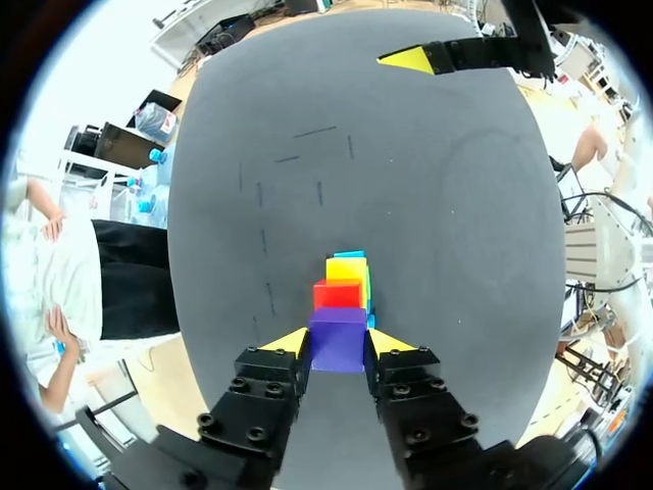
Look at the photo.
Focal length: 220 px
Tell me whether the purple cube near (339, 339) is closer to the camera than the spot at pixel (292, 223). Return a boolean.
true

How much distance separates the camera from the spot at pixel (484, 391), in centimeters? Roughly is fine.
22 centimeters

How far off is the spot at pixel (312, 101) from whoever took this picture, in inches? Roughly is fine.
10 inches

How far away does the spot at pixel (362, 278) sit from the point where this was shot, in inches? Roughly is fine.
6 inches

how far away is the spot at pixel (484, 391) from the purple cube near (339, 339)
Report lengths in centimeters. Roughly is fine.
31 centimeters

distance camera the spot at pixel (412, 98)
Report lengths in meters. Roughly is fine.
0.24 meters

